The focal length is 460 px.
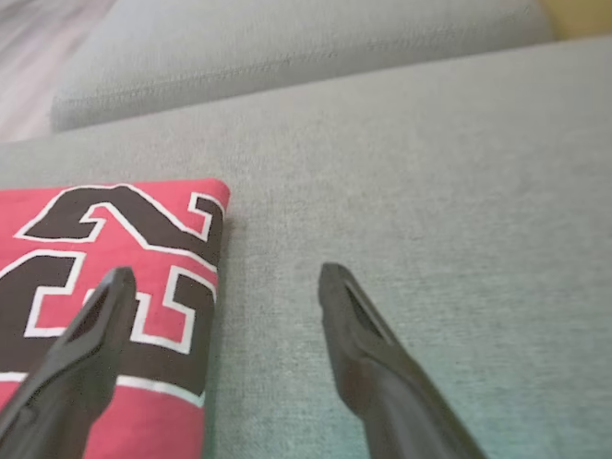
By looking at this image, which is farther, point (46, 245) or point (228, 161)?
point (228, 161)

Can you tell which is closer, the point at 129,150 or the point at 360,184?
the point at 360,184

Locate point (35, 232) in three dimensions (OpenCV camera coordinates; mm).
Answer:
(-94, 1, 145)

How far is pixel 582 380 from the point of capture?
0.137m

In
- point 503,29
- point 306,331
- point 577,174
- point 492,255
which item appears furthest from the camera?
point 503,29

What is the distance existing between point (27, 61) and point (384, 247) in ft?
6.423

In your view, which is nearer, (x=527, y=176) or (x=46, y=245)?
(x=46, y=245)

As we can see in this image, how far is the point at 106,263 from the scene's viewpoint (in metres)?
0.135

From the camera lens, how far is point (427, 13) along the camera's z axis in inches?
18.08

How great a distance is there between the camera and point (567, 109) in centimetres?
24.4

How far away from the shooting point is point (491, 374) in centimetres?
13.9

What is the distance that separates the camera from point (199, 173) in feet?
0.763

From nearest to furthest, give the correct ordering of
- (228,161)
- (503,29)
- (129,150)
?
(228,161) → (129,150) → (503,29)

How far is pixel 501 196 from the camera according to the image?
0.643 feet

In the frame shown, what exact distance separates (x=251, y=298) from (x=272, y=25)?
38.6 centimetres

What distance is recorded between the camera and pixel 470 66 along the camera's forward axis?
306 millimetres

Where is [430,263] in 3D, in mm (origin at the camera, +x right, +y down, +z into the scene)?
(43, 12, 171)

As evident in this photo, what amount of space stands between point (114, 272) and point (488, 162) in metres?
0.173

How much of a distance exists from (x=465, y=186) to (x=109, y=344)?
16.4 centimetres

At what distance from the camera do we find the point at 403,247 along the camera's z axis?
178 millimetres

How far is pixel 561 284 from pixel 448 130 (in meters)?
0.102

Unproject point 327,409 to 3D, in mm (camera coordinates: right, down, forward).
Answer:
(6, 52, 133)

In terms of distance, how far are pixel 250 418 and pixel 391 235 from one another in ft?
0.291
